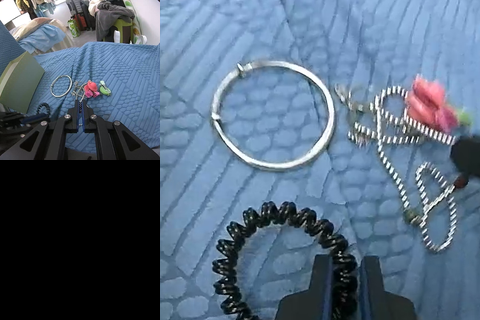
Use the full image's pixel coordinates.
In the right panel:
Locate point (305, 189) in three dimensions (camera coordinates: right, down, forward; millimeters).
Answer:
(-7, 14, 167)

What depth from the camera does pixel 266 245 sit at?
0.496 feet

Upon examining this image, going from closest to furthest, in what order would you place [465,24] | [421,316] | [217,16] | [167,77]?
1. [421,316]
2. [167,77]
3. [217,16]
4. [465,24]

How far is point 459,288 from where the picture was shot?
0.539 feet

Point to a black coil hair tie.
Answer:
(257,239)

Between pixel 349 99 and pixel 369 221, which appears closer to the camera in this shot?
pixel 369 221

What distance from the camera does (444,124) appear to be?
20.2 cm

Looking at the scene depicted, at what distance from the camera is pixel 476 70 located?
0.857 feet

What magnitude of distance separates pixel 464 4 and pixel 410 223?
0.256 meters

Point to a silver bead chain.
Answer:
(433, 199)

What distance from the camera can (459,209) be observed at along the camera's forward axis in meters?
0.189

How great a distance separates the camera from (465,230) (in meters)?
0.183

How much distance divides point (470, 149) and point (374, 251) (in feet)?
0.211

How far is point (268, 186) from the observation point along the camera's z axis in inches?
6.46

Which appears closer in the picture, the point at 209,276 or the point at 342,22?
the point at 209,276

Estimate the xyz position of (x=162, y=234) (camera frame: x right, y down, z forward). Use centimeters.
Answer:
(-6.9, 3.2, 14.3)

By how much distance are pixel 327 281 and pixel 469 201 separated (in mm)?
124

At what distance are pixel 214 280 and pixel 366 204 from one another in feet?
0.263

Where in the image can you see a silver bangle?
(273, 115)

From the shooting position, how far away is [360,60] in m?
0.220
